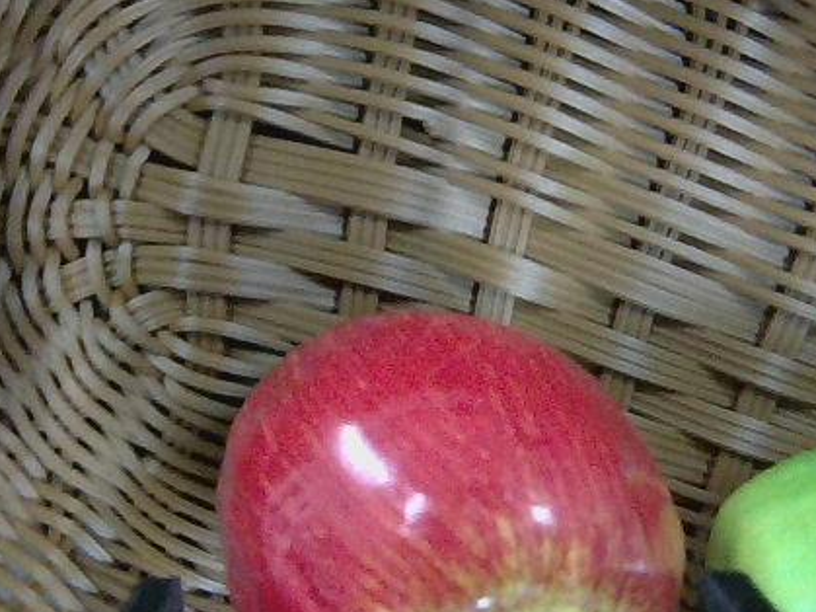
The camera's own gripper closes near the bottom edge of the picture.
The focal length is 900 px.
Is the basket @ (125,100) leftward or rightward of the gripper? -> left
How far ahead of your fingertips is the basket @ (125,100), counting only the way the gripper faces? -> 3 centimeters
